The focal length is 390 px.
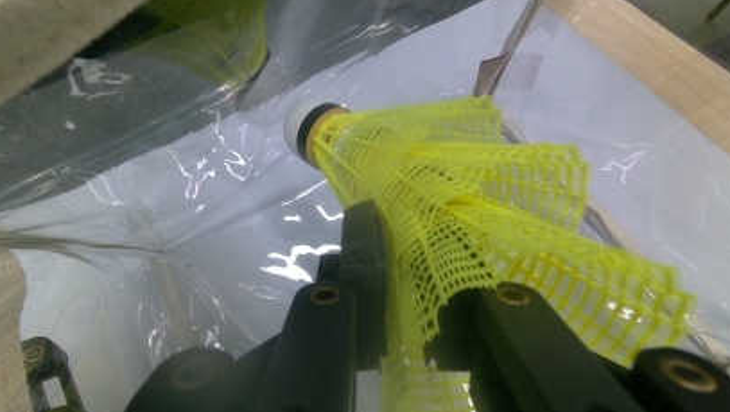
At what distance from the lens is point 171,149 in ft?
0.868

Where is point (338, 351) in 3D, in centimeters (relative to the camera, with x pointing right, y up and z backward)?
(-0.4, -2.2, -5.7)

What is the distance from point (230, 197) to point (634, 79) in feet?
1.004

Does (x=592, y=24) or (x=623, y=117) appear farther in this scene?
(x=592, y=24)

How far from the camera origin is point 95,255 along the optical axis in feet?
0.750

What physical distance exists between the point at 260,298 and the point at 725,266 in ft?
0.889

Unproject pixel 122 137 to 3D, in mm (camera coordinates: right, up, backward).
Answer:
(-164, 47, -261)

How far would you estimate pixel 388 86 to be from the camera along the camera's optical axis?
0.289m

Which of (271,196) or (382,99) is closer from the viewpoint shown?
(271,196)

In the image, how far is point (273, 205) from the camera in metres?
0.245

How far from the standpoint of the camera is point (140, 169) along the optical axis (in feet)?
0.844

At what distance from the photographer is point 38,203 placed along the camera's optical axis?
0.807ft

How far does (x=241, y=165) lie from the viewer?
0.258m

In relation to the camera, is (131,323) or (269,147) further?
(269,147)

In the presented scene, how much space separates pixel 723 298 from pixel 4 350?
0.313m

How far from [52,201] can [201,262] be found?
0.113 m

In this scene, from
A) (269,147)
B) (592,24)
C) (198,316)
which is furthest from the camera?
(592,24)

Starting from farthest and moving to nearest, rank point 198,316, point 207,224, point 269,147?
point 269,147 → point 207,224 → point 198,316

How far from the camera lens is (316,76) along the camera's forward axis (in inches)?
11.58

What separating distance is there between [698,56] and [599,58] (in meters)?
0.105

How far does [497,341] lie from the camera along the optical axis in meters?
0.062

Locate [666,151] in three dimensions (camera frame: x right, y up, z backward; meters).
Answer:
(0.205, 0.037, -0.265)

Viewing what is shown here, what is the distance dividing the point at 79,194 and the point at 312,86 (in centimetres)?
17.2
